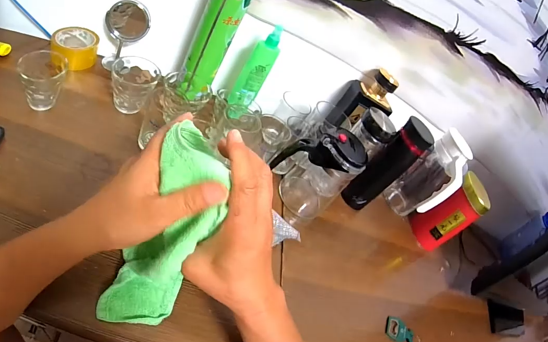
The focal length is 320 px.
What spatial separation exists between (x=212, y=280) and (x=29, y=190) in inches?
10.66

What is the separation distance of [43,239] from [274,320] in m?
0.239

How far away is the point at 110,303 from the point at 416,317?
55.2 cm

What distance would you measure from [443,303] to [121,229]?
69.8cm

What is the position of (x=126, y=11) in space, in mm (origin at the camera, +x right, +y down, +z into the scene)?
(-316, -373, 614)

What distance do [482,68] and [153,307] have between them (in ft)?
2.481

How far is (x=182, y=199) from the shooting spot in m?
0.262

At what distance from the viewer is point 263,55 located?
20.55 inches

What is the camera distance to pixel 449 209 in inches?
25.12

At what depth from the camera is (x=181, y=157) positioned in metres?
0.271

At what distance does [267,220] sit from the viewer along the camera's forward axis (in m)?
0.294

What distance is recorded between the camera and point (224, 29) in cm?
48.1

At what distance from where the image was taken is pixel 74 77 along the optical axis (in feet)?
1.616

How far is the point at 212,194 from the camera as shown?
26.6 centimetres

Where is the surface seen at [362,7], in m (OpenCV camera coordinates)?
(0.173, -0.283, 0.506)

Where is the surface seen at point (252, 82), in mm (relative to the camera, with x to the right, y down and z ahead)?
(-35, -158, 563)

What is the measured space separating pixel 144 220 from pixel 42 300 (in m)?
0.183

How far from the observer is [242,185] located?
0.881 ft
